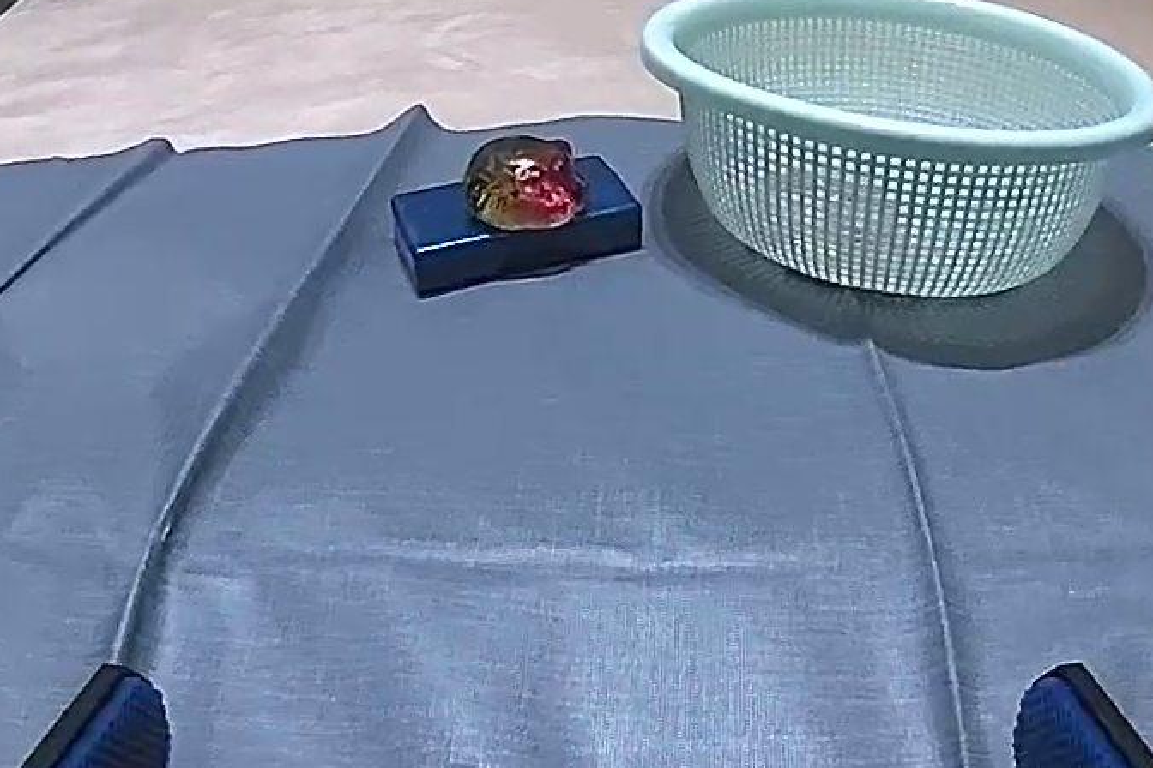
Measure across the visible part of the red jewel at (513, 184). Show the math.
True size ~ 4.4 cm
Endpoints: (464, 184), (580, 184)
Size in pixels = 580 - 464 = 116 px
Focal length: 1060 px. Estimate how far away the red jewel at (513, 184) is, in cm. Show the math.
Distance = focal length * true size / size in pixels = 1060 * 4.4 / 116 = 40.2 cm
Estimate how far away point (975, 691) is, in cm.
23.0
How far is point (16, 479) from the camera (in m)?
0.301
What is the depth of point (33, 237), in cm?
45.2
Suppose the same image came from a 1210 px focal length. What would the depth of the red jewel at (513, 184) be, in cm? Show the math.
Distance = focal length * true size / size in pixels = 1210 * 4.4 / 116 = 45.9 cm
